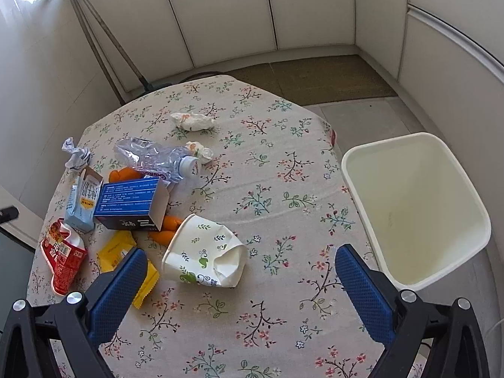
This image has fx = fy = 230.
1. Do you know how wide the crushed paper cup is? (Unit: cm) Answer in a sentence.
The width of the crushed paper cup is 8.7 cm.
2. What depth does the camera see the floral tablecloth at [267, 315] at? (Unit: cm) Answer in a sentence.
The depth of the floral tablecloth is 22.0 cm.
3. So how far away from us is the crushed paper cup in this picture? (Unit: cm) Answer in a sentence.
The range from the camera to the crushed paper cup is 25.0 cm.
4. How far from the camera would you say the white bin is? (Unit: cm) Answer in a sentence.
The camera sees the white bin at a depth of 39.7 cm.
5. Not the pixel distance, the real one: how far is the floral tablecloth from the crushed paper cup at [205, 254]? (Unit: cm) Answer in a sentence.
A straight line from the floral tablecloth to the crushed paper cup would be 9.8 cm long.
